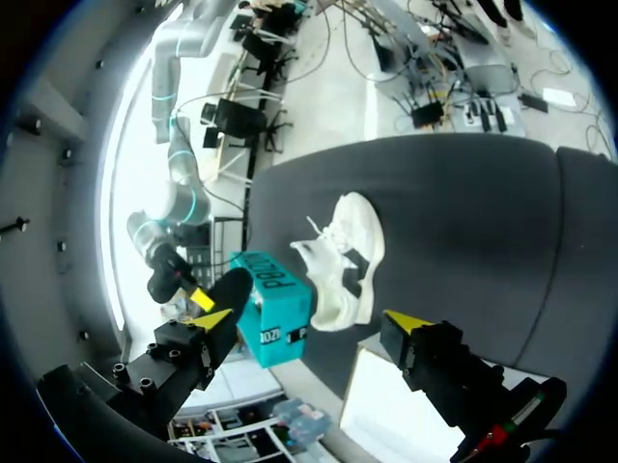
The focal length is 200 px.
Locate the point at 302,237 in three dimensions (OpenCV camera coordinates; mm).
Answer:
(-25, 1, 637)

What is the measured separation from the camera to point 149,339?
2.58 meters

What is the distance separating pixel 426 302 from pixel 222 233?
3275 millimetres

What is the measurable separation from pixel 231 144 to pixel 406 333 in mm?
3105

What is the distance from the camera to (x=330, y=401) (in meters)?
1.62

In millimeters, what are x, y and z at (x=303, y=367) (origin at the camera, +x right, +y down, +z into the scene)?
(-81, 1532, 2040)

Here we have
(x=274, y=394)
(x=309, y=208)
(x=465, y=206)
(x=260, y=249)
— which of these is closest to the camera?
(x=465, y=206)

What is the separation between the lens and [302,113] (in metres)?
2.04

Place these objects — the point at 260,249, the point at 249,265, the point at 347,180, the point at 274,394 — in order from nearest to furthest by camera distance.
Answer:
1. the point at 347,180
2. the point at 249,265
3. the point at 260,249
4. the point at 274,394

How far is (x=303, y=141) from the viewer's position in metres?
2.02

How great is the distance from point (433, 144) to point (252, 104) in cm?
377.3

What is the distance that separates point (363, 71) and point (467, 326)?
1886 mm

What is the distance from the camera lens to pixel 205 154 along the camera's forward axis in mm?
2705

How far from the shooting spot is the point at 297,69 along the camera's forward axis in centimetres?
217.8

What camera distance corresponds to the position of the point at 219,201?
117.56 inches

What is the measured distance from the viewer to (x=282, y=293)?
0.55 meters

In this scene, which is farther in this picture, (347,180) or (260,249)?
(260,249)

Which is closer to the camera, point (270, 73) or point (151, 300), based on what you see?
point (151, 300)

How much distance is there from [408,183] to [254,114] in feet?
7.73

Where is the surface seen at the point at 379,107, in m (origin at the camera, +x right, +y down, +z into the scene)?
(0.476, -0.892, 1.136)

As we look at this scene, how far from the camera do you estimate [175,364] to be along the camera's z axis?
5.6 centimetres

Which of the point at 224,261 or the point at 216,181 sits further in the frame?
the point at 224,261

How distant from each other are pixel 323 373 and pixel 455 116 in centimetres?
124.5
